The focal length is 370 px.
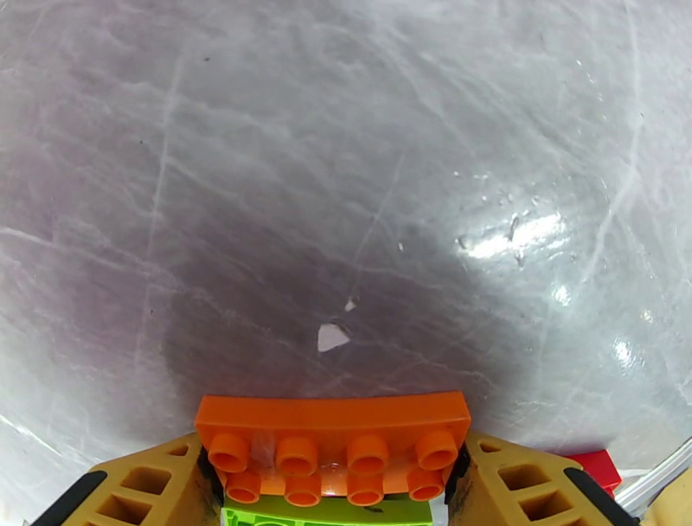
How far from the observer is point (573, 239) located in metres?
0.064

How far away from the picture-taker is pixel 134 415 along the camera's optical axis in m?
0.087

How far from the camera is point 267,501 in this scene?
8.6 cm

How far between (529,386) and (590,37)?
0.280 ft

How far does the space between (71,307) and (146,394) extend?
0.100 ft

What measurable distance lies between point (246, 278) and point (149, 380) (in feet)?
0.137

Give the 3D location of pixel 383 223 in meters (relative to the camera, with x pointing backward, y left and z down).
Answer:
(-0.063, -0.008, -0.009)

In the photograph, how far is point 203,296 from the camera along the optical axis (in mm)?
69

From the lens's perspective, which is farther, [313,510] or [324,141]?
[313,510]

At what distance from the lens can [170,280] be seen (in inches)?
2.66

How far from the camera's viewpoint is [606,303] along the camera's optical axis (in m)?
0.071

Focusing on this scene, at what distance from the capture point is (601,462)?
0.097m

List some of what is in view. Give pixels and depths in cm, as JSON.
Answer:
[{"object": "orange lego", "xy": [334, 450], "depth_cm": 7.5}]

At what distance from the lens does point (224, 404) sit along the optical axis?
78 mm

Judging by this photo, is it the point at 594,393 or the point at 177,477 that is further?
the point at 594,393

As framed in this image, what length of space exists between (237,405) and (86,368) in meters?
0.046

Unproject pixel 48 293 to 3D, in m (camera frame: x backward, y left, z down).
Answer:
(-0.069, 0.073, 0.005)
